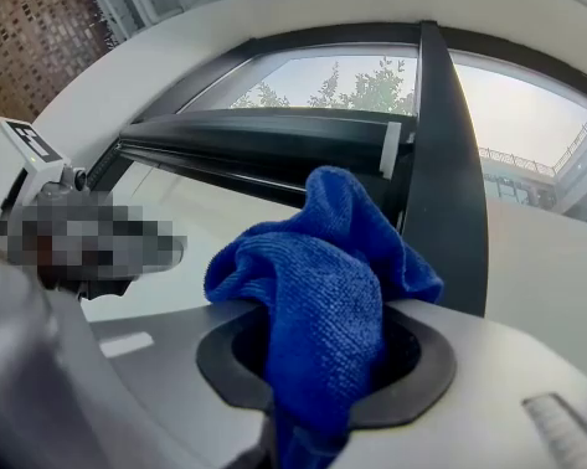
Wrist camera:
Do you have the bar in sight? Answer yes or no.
yes
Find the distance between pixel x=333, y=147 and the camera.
14.4 cm
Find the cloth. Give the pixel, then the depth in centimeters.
x=317, y=295, 7.4 cm
